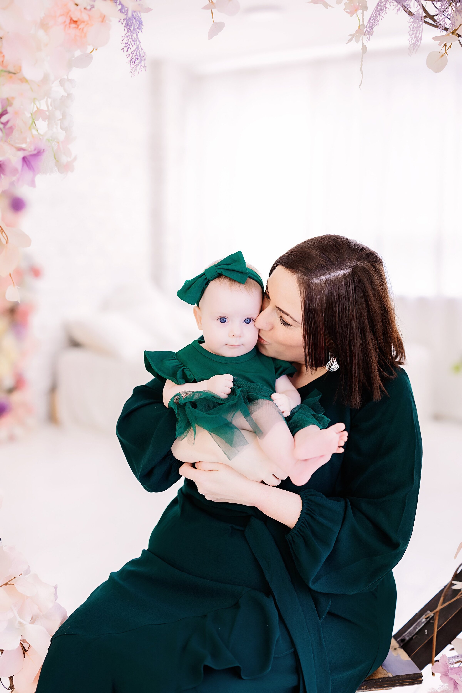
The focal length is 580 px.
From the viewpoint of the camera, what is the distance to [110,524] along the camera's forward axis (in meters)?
2.75

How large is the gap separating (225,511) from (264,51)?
4.27 m

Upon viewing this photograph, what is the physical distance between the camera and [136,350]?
4.02 metres

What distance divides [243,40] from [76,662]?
14.4ft

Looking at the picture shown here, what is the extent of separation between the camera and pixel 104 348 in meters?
4.06

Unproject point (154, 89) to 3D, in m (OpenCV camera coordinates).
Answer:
(-0.66, -2.23, 5.01)

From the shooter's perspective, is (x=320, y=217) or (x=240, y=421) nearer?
(x=240, y=421)

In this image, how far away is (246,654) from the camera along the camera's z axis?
1017mm

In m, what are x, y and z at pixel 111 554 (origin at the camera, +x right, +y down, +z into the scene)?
(-0.51, 0.90, 2.48)

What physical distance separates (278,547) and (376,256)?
2.10 feet

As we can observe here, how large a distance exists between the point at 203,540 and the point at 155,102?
4.63 metres

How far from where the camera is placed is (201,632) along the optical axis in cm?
104

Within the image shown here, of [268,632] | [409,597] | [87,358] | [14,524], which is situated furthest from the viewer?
[87,358]

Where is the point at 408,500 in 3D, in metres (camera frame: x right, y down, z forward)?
(0.34, 0.30, 1.11)

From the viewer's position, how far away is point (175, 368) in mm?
1257

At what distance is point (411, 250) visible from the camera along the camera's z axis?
172 inches

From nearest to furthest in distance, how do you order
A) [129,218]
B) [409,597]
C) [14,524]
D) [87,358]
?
[409,597], [14,524], [87,358], [129,218]

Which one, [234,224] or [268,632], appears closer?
[268,632]

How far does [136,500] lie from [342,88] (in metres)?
3.43

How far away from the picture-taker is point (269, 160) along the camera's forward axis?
480 centimetres

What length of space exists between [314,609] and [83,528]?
1.83m

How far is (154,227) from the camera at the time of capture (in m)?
5.24

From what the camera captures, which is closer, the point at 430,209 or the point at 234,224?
the point at 430,209
